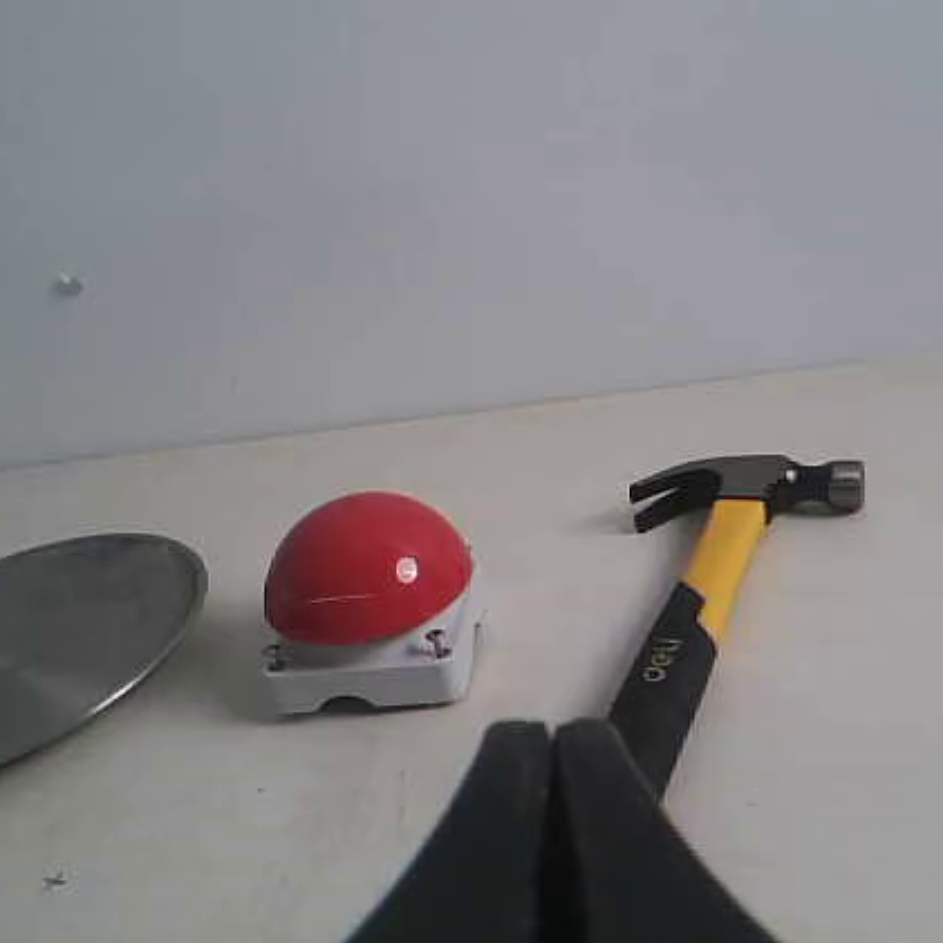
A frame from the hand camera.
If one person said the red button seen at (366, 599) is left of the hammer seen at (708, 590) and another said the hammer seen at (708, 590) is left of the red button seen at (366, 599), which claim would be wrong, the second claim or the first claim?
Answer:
the second claim
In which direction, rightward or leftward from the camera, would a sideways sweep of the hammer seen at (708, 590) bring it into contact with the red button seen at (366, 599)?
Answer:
leftward
